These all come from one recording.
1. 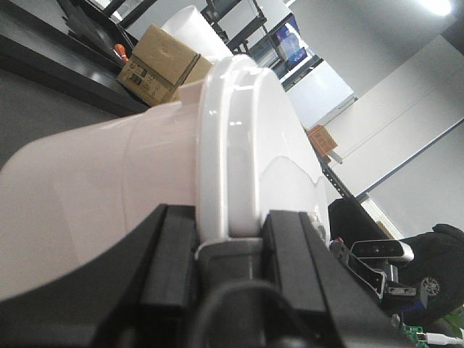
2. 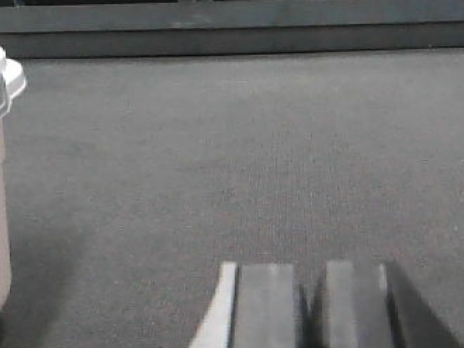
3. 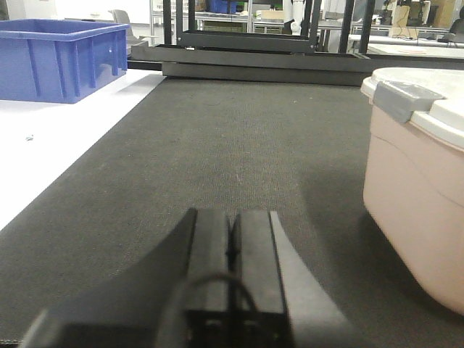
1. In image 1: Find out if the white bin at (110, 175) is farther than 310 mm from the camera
no
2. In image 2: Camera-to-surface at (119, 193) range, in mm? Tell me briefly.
Somewhere near 591 mm.
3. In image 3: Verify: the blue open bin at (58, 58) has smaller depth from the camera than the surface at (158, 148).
no
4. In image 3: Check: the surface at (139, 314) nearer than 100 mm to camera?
yes
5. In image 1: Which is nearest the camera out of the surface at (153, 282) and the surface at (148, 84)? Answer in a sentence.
I'd say the surface at (153, 282).
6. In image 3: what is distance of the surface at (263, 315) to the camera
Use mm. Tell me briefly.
Roughly 71 mm.
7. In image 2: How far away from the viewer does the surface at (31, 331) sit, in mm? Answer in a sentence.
It's about 411 mm away.
